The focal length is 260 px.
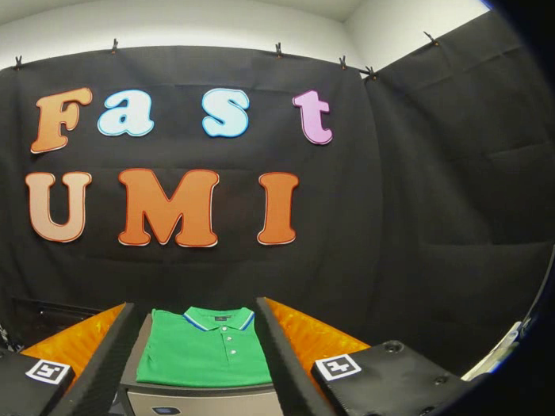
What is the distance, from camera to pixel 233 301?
0.945 metres

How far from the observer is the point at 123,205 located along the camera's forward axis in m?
0.786

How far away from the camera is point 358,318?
3.788 feet

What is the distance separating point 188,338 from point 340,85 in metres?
1.348

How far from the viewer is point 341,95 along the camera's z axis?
1.145 metres

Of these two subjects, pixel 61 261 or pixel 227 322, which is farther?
pixel 61 261

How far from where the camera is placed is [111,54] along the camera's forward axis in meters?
0.760

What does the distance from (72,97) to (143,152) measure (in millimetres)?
448

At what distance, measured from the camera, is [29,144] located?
0.617 metres

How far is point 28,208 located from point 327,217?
4.041 ft

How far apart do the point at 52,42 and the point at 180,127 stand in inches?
40.46

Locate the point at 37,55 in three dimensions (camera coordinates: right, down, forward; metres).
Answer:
(-1.132, -0.931, 0.614)

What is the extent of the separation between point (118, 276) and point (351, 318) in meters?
1.099

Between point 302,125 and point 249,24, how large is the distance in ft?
2.643

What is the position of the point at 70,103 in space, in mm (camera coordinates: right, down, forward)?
(-806, -503, 696)

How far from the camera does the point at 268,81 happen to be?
3.328ft

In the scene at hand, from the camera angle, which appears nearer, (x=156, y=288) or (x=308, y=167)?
(x=156, y=288)

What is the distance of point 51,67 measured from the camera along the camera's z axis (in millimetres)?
632

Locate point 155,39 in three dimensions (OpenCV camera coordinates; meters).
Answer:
(-0.518, -0.971, 0.887)

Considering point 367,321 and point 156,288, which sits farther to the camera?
point 367,321

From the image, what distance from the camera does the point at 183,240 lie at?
2.839 feet
